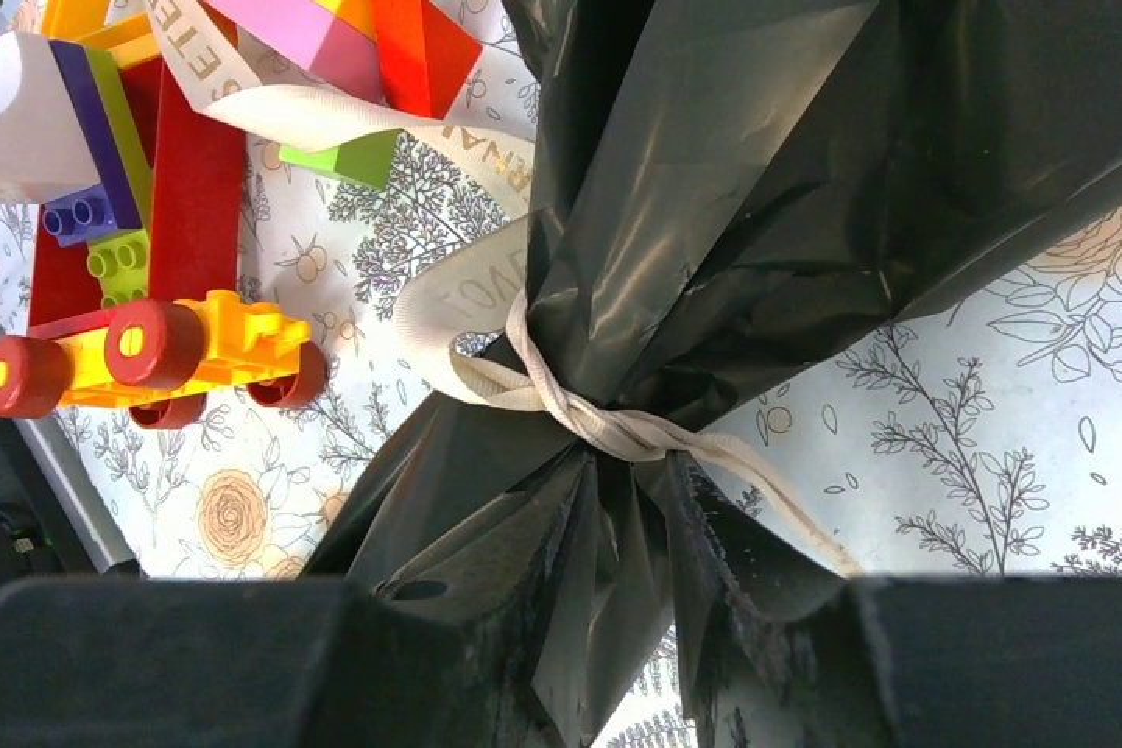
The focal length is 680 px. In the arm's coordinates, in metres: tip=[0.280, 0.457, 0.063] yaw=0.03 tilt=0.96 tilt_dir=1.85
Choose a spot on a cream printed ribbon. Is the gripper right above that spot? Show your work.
Cream printed ribbon: at (465, 296)
Going straight down, the gripper lands at: (630, 464)
Gap right in the picture: about -0.038 m
Gap up in the picture: about 0.039 m
Picture right, in the arm's axes = (cos(yaw), sin(yaw)) = (cos(0.03), sin(0.03)) = (1.000, 0.030)
Picture up, in the arm's axes = (-sin(yaw), cos(yaw)) = (-0.030, 1.000)
Move = gap right * picture right + gap up * picture up = -0.038 * (1.000, 0.030) + 0.039 * (-0.030, 1.000) = (-0.039, 0.038) m
New position = tip + move = (0.280, 0.457) + (-0.039, 0.038) = (0.241, 0.495) m
Distance to move = sqrt((-0.039)^2 + 0.038^2) = 0.054 m
Lined up (within 0.02 m)? 0.054 >= 0.02, so no
